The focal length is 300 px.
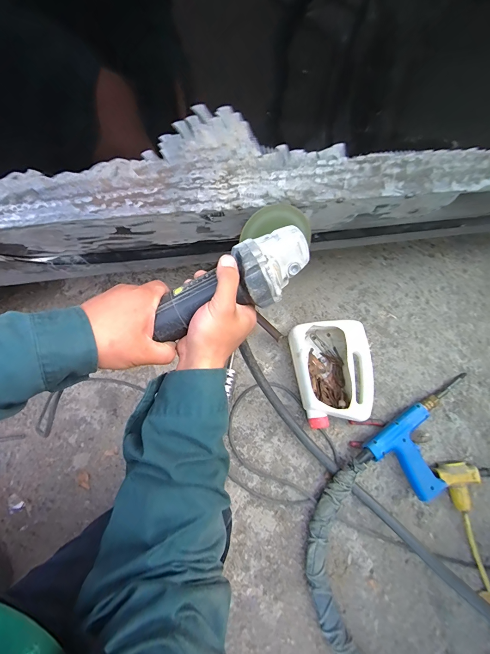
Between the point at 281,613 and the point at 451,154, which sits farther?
the point at 281,613

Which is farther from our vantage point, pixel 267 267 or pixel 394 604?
pixel 394 604

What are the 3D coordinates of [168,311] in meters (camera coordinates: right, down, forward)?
(-0.086, -0.018, 0.336)

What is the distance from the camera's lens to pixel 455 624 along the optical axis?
567 millimetres

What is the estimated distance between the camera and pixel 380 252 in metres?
0.859

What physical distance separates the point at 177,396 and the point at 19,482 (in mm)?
600

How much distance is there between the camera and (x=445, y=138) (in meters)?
0.333

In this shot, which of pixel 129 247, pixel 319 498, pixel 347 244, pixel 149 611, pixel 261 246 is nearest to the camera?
pixel 149 611

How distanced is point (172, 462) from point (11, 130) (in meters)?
0.758

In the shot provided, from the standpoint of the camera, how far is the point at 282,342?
760 millimetres

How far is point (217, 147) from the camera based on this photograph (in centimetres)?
30.6

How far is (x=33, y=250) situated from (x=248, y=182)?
31.2 centimetres

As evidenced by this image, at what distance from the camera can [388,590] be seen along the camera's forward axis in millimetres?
591

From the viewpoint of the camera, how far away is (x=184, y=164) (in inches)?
12.48

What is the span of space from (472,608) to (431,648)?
0.105 meters

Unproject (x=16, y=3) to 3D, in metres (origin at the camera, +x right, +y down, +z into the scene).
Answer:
(-0.297, -0.420, 0.385)

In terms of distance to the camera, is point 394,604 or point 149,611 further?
point 394,604

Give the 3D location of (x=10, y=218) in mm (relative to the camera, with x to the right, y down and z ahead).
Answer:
(-271, -126, 344)

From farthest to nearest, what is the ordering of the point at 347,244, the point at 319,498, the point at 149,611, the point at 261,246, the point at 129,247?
1. the point at 319,498
2. the point at 347,244
3. the point at 129,247
4. the point at 261,246
5. the point at 149,611

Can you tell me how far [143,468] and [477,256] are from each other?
1.021 m

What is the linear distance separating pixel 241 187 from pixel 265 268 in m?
0.109

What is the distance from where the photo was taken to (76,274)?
19.90 inches

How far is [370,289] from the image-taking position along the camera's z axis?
0.818 m
